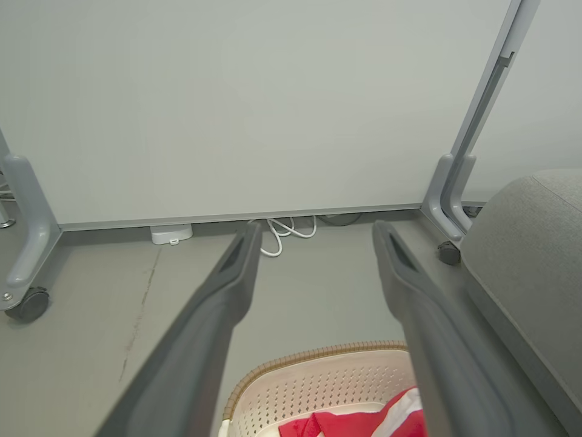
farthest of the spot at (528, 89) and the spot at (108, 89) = the spot at (528, 89)
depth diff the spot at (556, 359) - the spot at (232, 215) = -35 cm
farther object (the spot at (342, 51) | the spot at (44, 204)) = the spot at (44, 204)
